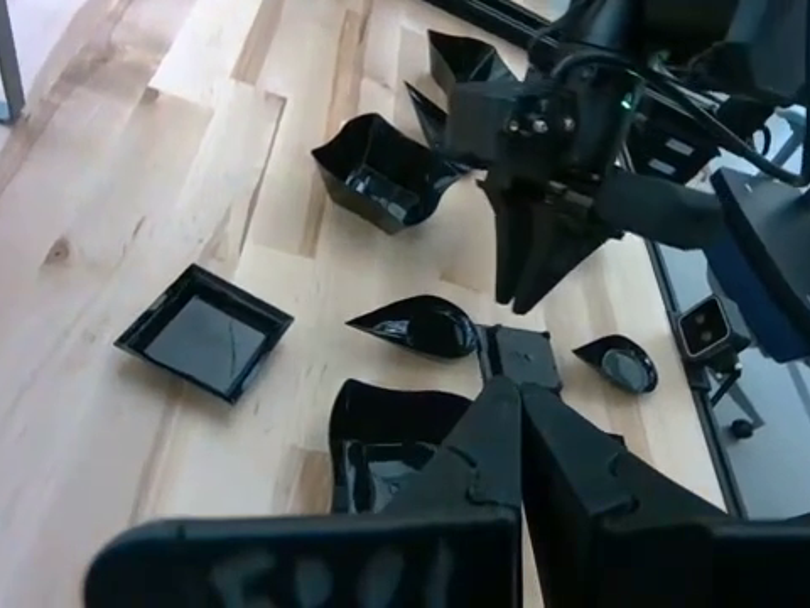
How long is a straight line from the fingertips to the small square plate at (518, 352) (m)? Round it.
about 0.28 m
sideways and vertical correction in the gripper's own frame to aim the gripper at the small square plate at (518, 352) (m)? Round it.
0.02 m to the right; 0.10 m down
